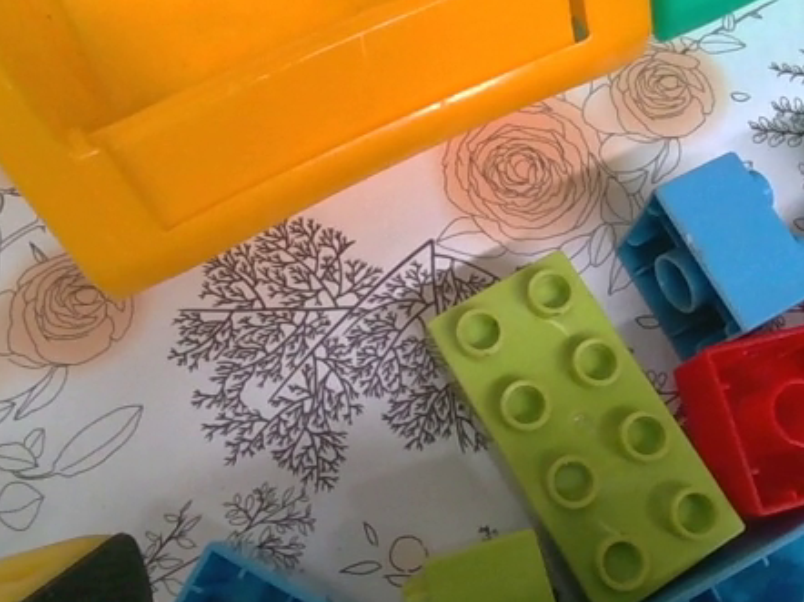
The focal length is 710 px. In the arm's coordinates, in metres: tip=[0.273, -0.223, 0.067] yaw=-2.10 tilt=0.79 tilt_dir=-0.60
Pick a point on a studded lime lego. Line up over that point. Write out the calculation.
Studded lime lego: pixel (612, 477)
Where the gripper would land: (479, 564)
Gap right in the picture ≈ 0.025 m
Gap up in the picture ≈ 0.015 m
Picture right, in the arm's axes = (cos(yaw), sin(yaw)) = (cos(-2.10), sin(-2.10)) = (-0.505, -0.863)
Picture up, in the arm's axes = (-sin(yaw), cos(yaw)) = (0.863, -0.505)
Move = gap right · picture right + gap up · picture up = 0.025 · (-0.505, -0.863) + 0.015 · (0.863, -0.505) = (0.000, -0.029) m
Goal = tip + move = (0.273, -0.223) + (0.000, -0.029) = (0.273, -0.252) m
Length of the move = √(0.000² + (-0.029)²) = 0.029 m
Already lined up (within 0.02 m)? 0.029 ≥ 0.02, so no
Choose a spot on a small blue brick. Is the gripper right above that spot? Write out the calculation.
Small blue brick: pixel (713, 260)
Where the gripper would land: (479, 564)
Gap right in the picture ≈ 0.044 m
Gap up in the picture ≈ 0.052 m
Picture right, in the arm's axes = (cos(yaw), sin(yaw)) = (cos(-2.10), sin(-2.10)) = (-0.505, -0.863)
Picture up, in the arm's axes = (-sin(yaw), cos(yaw)) = (0.863, -0.505)
Move = gap right · picture right + gap up · picture up = 0.044 · (-0.505, -0.863) + 0.052 · (0.863, -0.505) = (0.023, -0.064) m
Goal = tip + move = (0.273, -0.223) + (0.023, -0.064) = (0.296, -0.287) m
Length of the move = √(0.023² + (-0.064)²) = 0.068 m
Lined up (within 0.02 m)? 0.068 ≥ 0.02, so no
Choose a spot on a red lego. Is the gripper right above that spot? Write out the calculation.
Red lego: pixel (790, 422)
Where the gripper would land: (479, 564)
Gap right in the picture ≈ 0.060 m
Gap up in the picture ≈ 0.025 m
Picture right, in the arm's axes = (cos(yaw), sin(yaw)) = (cos(-2.10), sin(-2.10)) = (-0.505, -0.863)
Picture up, in the arm's axes = (-sin(yaw), cos(yaw)) = (0.863, -0.505)
Move = gap right · picture right + gap up · picture up = 0.060 · (-0.505, -0.863) + 0.025 · (0.863, -0.505) = (-0.009, -0.064) m
Goal = tip + move = (0.273, -0.223) + (-0.009, -0.064) = (0.264, -0.287) m
Length of the move = √((-0.009)² + (-0.064)²) = 0.065 m
Lined up (within 0.02 m)? 0.065 ≥ 0.02, so no
